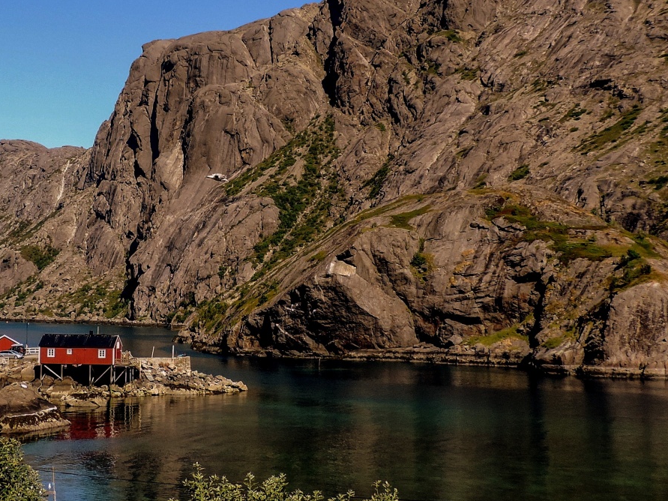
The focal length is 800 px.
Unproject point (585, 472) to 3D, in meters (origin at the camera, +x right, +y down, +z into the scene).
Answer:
(19.70, 17.83, 68.33)

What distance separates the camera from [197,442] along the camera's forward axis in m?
79.2

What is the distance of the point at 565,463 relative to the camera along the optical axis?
2832 inches

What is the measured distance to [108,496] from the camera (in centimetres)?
5730

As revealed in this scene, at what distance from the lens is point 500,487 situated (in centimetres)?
6259

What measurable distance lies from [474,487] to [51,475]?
32.8 m

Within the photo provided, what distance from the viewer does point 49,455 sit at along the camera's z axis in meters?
71.0

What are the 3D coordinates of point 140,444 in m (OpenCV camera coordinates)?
(-19.12, 19.09, 77.54)

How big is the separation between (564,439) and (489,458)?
41.8ft

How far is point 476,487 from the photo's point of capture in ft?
205

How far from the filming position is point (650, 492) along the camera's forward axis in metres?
62.6

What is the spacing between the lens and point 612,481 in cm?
6568

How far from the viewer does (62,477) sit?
2468 inches

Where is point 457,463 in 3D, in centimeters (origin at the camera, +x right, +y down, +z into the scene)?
(1018, 1816, 7118)

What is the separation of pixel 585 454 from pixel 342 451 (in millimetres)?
21326
